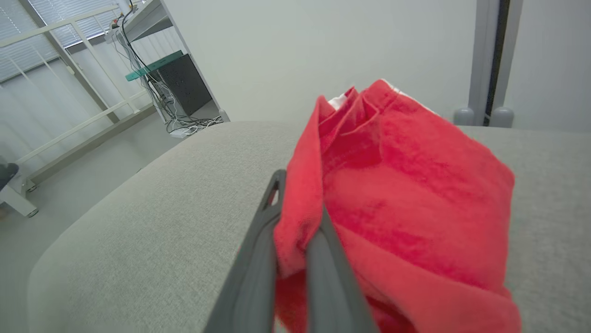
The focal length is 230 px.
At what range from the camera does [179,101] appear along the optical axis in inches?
77.49

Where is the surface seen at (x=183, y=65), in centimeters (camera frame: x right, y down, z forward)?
(-96.8, -84.2, 194.6)

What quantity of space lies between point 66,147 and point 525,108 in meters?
3.299

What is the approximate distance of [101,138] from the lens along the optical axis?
2.328m

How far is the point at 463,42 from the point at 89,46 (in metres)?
3.119

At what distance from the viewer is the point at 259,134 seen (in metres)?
0.451

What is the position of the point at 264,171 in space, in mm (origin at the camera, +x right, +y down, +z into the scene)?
(-42, 12, 321)

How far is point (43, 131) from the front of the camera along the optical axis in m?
2.056

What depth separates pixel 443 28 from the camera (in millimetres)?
435

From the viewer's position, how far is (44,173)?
6.515 ft

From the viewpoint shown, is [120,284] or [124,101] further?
[124,101]

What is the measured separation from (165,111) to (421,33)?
213.6cm

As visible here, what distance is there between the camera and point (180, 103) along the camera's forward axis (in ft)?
6.472

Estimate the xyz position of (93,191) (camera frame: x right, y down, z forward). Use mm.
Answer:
(-2042, 292, 2230)

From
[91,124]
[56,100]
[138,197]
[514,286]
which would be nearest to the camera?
[514,286]

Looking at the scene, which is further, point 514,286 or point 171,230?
point 171,230

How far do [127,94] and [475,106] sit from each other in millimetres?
3159

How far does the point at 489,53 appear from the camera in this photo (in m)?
0.421

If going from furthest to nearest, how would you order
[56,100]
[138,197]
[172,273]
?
1. [56,100]
2. [138,197]
3. [172,273]

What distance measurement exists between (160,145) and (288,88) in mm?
2407

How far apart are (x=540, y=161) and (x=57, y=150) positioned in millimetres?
3254

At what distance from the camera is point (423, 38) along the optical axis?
46.5cm
